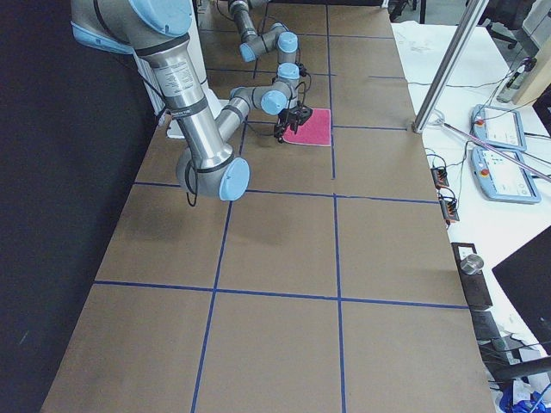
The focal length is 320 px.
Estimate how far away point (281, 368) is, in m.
0.89
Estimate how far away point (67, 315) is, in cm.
107.6
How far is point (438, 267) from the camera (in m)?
1.06
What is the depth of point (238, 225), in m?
1.16
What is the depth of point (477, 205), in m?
1.34
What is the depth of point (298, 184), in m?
1.27
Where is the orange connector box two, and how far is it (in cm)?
(448, 204), 129.3 cm
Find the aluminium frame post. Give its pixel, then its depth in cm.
(434, 94), 126.5 cm
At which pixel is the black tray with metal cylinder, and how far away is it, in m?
(475, 286), 1.066 m
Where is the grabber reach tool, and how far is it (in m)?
(436, 118), 1.631 m
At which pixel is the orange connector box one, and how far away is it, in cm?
(440, 175), 137.2 cm
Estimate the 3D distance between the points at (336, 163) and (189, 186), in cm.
68.1
